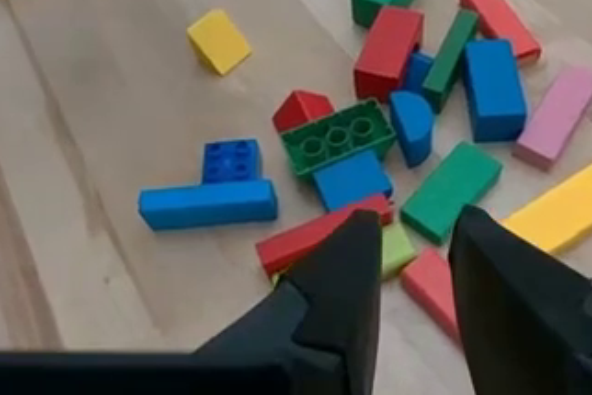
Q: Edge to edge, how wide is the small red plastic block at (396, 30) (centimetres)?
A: 3.1 cm
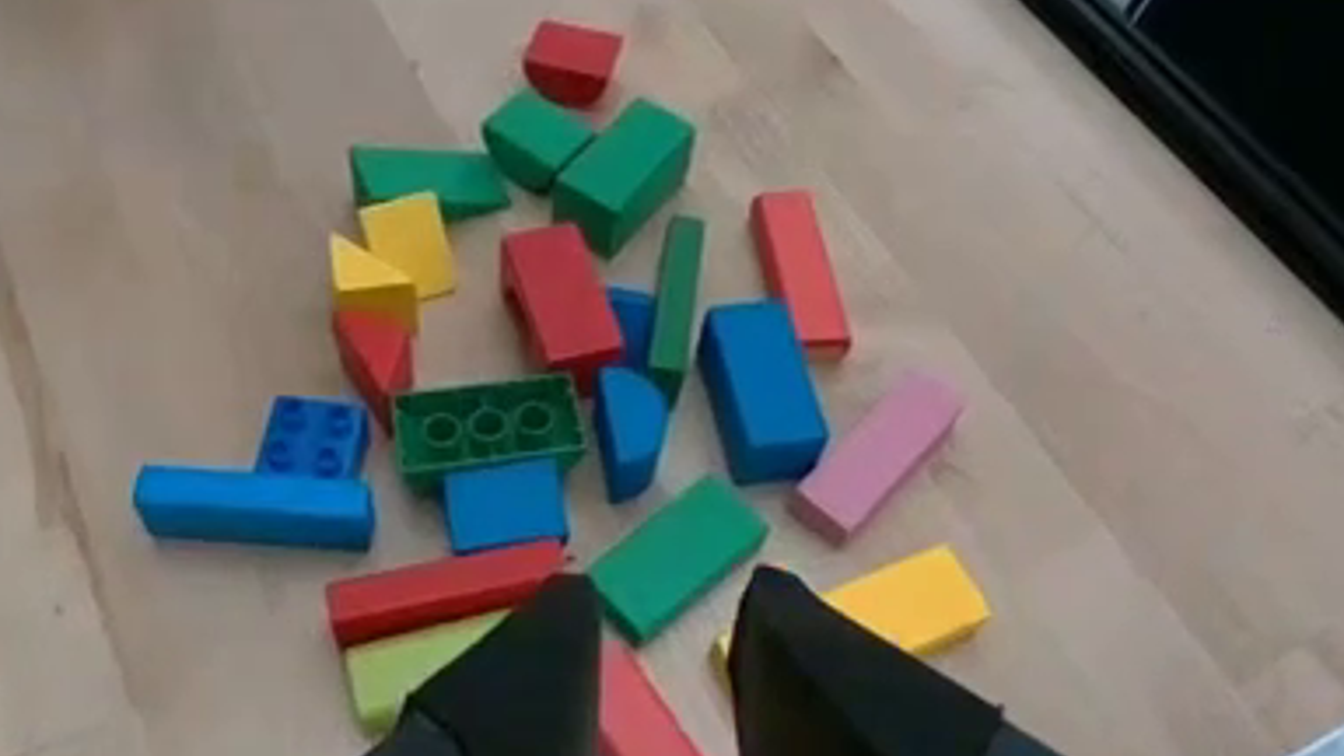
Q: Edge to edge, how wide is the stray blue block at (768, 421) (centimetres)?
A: 3.6 cm
